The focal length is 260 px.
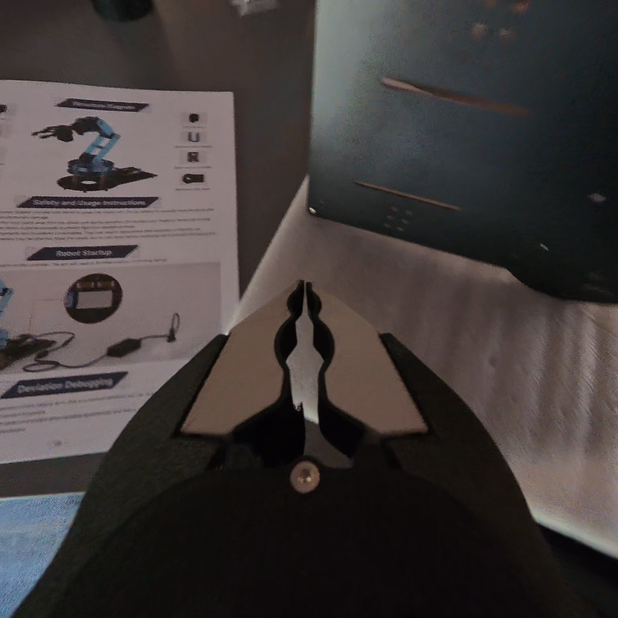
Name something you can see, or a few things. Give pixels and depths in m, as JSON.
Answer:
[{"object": "foam sheet", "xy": [435, 351], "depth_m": 0.181}, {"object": "open instruction booklet", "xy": [110, 254], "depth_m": 0.184}]

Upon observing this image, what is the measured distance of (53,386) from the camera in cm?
15.8

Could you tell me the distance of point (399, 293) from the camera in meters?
0.19

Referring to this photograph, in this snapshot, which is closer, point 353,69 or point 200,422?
point 200,422

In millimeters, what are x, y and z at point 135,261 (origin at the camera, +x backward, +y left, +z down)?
(-185, 124, -34)

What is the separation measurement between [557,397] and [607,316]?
83 millimetres

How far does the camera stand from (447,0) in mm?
96

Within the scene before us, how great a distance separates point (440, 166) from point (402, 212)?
3.7 centimetres

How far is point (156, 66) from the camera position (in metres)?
0.24

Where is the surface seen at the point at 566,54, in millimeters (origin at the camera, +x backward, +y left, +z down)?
(-99, -99, -97)

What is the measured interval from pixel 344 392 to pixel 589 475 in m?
0.21

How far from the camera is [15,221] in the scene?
0.599 feet

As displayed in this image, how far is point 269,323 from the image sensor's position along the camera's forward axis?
0.10 m

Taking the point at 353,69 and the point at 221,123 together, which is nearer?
the point at 353,69

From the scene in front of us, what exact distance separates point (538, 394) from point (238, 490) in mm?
216

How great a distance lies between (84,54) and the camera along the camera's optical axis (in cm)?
23.3

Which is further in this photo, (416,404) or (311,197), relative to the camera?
(311,197)

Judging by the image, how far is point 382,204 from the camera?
179 mm
